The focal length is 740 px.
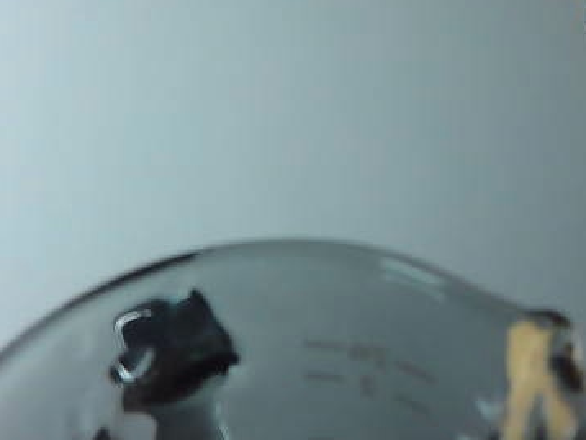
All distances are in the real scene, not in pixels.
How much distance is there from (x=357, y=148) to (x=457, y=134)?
239mm

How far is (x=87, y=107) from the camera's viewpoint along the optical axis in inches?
62.31

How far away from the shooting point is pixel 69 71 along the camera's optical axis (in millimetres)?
1593

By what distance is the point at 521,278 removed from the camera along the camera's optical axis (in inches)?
63.70

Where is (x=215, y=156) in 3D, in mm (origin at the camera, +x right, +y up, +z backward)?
(-165, 137, -1606)

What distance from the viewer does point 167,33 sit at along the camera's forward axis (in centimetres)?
165.2

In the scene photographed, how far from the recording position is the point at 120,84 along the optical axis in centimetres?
160.6

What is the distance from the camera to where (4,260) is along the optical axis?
58.77 inches

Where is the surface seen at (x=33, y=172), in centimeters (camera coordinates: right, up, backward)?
(-50.9, 9.7, -153.7)

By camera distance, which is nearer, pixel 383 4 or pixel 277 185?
pixel 277 185

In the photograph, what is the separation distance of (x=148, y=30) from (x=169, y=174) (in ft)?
1.087

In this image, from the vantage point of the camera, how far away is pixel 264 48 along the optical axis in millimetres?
1684

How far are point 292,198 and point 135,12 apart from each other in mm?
536

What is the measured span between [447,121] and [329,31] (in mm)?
349

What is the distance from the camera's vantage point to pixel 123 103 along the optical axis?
159.9 cm

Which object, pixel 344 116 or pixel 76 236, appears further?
pixel 344 116

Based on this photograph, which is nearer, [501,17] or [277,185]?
[277,185]
